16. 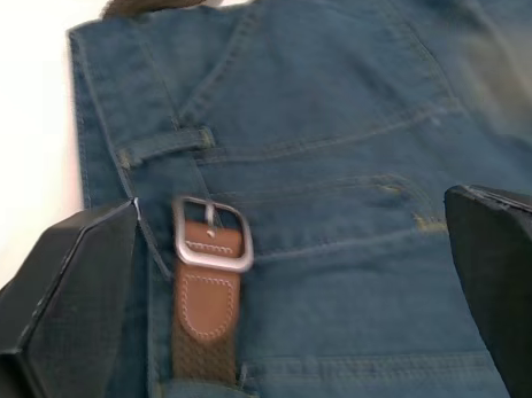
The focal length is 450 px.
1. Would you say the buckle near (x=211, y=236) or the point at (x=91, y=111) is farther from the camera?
The point at (x=91, y=111).
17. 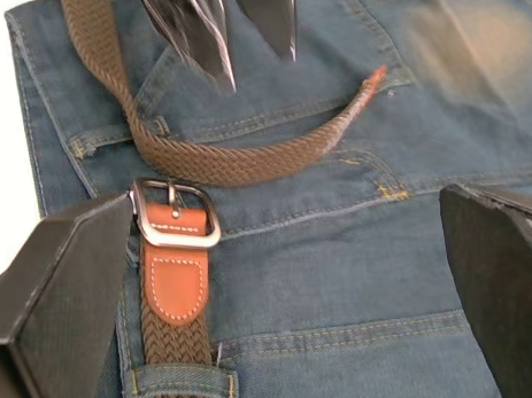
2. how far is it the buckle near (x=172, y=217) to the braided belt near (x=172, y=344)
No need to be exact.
58 millimetres.
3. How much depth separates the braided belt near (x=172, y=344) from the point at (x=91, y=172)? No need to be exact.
44 millimetres.
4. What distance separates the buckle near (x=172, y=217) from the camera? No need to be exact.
214 millimetres.
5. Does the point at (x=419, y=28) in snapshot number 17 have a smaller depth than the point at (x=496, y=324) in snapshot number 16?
Nope.
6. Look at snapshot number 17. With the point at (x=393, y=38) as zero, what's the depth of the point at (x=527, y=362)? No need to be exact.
-270 millimetres.
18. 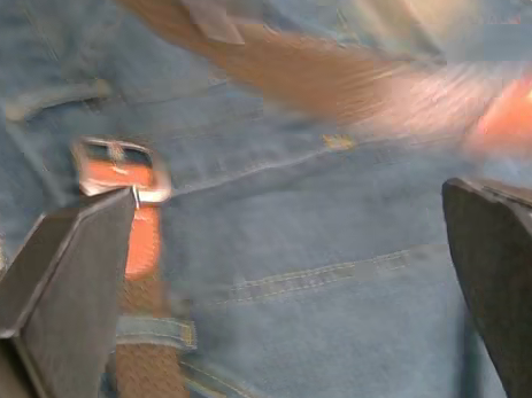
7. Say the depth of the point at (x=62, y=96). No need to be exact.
237 millimetres.
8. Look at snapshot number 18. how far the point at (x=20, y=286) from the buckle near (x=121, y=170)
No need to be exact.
156 millimetres.
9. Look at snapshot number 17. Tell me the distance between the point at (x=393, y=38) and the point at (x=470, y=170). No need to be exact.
120 millimetres.
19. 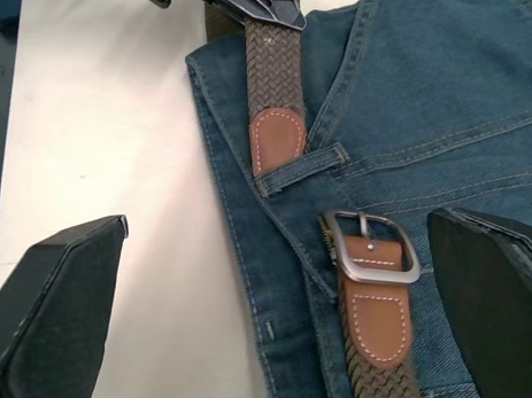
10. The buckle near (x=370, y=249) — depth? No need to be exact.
204 millimetres.
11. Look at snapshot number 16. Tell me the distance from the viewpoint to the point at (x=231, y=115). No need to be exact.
275 millimetres.
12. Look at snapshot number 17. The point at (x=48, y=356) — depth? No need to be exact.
64 millimetres.
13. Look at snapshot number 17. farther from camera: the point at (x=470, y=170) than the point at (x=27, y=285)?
Yep.
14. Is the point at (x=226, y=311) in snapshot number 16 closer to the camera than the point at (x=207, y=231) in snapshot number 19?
Yep.
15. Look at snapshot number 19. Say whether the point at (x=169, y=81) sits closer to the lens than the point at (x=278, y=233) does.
Nope.
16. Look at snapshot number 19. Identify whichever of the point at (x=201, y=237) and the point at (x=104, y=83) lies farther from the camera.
The point at (x=104, y=83).
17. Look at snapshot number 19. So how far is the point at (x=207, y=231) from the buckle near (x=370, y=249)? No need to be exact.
85 millimetres.
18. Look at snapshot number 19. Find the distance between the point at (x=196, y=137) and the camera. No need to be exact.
267 millimetres.
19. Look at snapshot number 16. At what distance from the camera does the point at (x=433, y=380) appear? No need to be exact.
222 millimetres.
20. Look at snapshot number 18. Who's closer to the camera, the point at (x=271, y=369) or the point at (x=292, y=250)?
The point at (x=271, y=369).
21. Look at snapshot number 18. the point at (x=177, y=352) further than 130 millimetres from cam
Yep.
